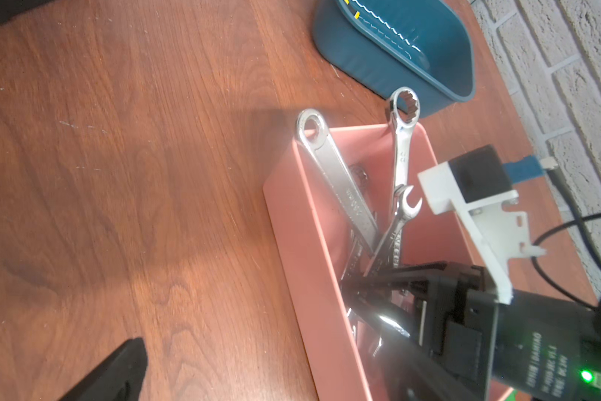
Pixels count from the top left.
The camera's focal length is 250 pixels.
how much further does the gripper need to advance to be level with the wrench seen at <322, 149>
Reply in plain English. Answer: The wrench seen at <322, 149> is 4.7 inches ahead.
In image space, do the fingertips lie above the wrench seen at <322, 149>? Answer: No.
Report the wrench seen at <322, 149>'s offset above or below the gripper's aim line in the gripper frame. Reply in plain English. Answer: 1.3 inches up in the wrist view.
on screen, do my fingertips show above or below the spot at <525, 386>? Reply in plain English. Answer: The fingertips appear above the spot at <525, 386> in the frame.
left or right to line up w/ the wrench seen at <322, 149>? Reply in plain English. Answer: Right.
